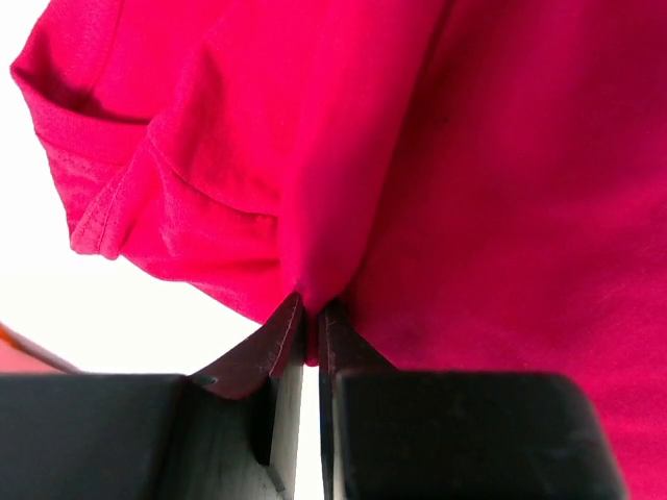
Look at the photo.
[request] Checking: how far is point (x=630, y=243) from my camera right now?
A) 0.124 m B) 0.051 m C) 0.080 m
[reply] A
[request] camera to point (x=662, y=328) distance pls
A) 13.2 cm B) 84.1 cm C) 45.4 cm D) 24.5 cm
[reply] A
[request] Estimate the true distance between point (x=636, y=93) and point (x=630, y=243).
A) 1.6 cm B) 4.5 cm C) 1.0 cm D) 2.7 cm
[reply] B
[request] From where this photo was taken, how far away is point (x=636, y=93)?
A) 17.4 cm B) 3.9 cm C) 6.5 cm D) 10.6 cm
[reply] D
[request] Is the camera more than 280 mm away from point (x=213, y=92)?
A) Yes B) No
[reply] B
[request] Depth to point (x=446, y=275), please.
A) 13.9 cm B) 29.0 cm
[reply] A
